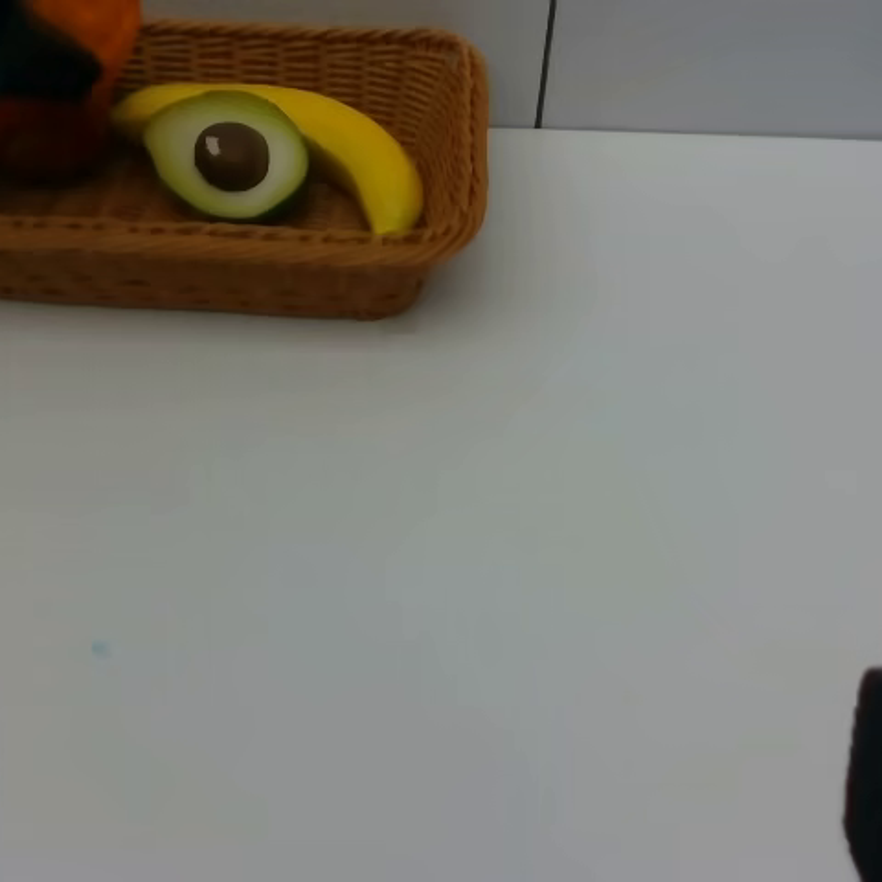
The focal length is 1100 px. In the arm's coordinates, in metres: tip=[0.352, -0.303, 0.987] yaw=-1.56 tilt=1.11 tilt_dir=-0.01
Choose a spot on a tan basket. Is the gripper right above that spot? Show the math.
Tan basket: pixel (111, 239)
Going straight down, the gripper lands: below the image
Offset right in the image ~ -0.115 m
Offset up in the image ~ 0.334 m
Image right, in the arm's axes = (cos(yaw), sin(yaw)) = (cos(-1.56), sin(-1.56)) = (0.011, -1.000)
Image up, in the arm's axes = (-sin(yaw), cos(yaw)) = (1.000, 0.011)
Move = offset right * image right + offset up * image up = -0.115 * (0.011, -1.000) + 0.334 * (1.000, 0.011) = (0.333, 0.119) m
New position = tip + move = (0.352, -0.303) + (0.333, 0.119) = (0.685, -0.184) m
Distance to move = sqrt(0.333**2 + 0.119**2) = 0.354 m
Lined up (within 0.02 m)? 0.354 >= 0.02, so no
